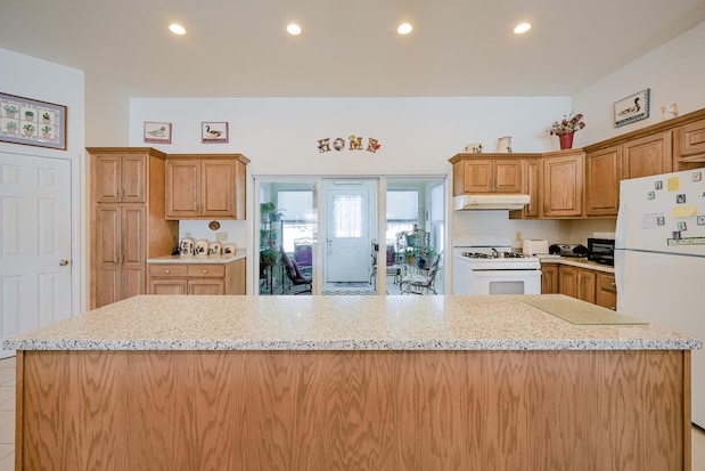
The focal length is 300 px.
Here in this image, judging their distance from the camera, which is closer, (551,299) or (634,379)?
(634,379)

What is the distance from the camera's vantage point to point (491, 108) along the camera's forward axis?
13.0 feet

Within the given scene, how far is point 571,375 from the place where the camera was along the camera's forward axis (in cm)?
104

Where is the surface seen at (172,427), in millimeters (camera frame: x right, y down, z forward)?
(-614, 652, 1032)

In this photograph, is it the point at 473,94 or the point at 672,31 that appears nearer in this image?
the point at 672,31

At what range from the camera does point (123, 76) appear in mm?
3384

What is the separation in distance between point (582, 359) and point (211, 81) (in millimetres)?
4062

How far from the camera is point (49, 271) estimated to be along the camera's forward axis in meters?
3.13

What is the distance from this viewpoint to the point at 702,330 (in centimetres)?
187

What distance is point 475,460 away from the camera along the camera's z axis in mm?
1035

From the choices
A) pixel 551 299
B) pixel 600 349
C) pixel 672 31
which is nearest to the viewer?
pixel 600 349

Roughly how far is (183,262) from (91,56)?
222 cm

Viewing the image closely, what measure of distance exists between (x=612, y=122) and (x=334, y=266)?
3679mm

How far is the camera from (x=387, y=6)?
7.61 ft

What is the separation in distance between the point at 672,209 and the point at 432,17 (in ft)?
7.22

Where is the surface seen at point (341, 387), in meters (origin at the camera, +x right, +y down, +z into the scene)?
(-0.04, 0.52, 1.04)

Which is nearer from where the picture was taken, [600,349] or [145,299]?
[600,349]

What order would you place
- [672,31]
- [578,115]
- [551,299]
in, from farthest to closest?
[578,115]
[672,31]
[551,299]

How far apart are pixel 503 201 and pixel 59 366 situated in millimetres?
3757

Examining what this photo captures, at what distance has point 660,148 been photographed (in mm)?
2577

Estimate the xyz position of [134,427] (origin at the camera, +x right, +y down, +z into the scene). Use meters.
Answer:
(-0.74, 0.65, 1.03)

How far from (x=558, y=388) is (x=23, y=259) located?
14.5 feet

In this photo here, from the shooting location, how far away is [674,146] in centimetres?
247
